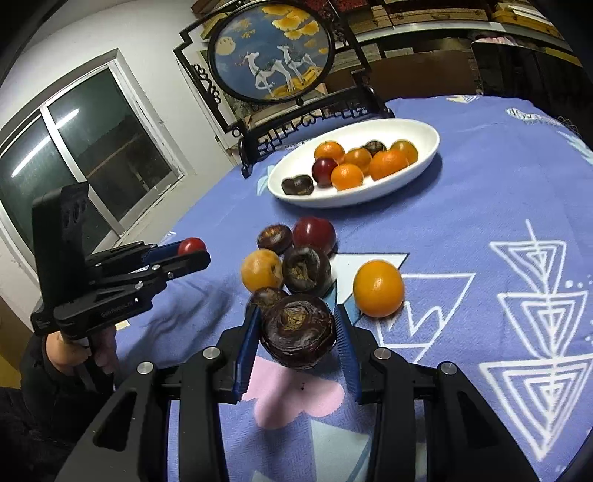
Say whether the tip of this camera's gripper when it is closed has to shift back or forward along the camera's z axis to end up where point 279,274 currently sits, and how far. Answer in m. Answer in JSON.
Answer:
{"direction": "forward", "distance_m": 0.070}

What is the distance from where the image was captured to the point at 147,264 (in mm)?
183

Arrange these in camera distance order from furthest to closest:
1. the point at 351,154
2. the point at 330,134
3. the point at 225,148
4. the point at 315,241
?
1. the point at 225,148
2. the point at 330,134
3. the point at 351,154
4. the point at 315,241

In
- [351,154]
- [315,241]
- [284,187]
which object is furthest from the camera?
[284,187]

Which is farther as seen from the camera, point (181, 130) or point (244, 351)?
point (181, 130)

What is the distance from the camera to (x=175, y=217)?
1.243 metres

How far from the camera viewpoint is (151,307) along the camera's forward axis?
13.4cm

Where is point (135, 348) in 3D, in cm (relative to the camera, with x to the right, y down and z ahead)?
(-22.1, 13.0, 23.1)

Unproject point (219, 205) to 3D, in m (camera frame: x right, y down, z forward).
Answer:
(-0.168, -0.099, 0.458)

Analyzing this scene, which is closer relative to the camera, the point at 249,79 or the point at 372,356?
the point at 372,356

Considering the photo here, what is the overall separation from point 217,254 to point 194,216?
0.743 feet

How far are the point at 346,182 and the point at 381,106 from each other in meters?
0.365

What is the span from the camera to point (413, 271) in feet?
0.531

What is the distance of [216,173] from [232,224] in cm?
124.8

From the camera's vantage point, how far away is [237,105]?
1.410 metres

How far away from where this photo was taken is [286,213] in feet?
1.004

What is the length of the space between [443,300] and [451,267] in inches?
1.18

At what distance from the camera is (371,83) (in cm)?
92.2

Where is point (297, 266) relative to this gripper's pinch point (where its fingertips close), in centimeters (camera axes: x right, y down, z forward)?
(-0.2, -2.6, 5.5)

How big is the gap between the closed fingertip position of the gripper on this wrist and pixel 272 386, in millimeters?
63

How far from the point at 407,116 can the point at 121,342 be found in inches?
27.92

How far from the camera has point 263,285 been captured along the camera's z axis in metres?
0.193

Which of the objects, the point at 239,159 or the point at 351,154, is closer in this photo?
the point at 351,154

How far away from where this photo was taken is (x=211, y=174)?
1.396m

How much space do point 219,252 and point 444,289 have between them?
279 millimetres

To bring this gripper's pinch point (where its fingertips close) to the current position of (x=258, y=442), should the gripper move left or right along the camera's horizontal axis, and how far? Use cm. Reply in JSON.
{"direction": "left", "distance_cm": 2.7}

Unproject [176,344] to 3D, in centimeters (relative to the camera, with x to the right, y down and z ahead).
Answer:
(-13.5, 10.1, 21.2)
